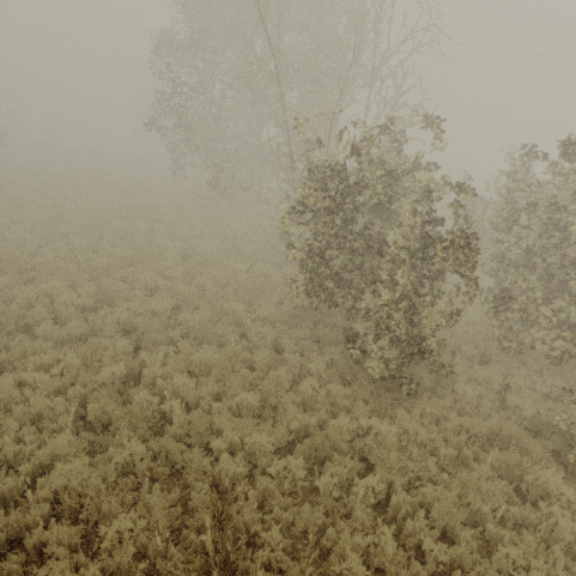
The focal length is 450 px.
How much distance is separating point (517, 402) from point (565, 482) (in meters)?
1.87

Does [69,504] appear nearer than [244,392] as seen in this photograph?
Yes

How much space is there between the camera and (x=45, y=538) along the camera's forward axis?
549 centimetres

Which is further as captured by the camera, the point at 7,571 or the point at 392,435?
the point at 392,435

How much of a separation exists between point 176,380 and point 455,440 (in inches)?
201

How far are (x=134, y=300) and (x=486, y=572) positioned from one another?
9.77 meters

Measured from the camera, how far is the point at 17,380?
331 inches

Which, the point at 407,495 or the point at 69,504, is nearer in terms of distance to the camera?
the point at 69,504

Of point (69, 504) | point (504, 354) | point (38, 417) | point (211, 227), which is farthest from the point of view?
point (211, 227)

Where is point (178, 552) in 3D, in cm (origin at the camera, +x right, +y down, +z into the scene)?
(-132, 318, 533)

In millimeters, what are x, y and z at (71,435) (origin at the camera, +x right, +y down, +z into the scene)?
(-3256, 2230, 6748)

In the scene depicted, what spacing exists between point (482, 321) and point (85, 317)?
10537mm

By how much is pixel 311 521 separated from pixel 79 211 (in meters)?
19.2

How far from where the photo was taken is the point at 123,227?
18060 mm

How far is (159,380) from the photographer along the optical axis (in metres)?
8.66

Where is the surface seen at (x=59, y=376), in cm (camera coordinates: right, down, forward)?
(-432, 169, 854)

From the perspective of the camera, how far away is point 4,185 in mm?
23344

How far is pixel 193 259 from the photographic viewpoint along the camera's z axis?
15071 millimetres

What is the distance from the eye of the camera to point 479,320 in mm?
12781

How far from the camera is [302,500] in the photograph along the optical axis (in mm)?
6609

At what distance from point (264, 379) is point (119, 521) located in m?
4.21

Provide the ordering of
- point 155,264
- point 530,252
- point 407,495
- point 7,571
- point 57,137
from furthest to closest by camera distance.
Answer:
point 57,137 > point 155,264 > point 530,252 > point 407,495 > point 7,571

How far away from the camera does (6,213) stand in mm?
18456
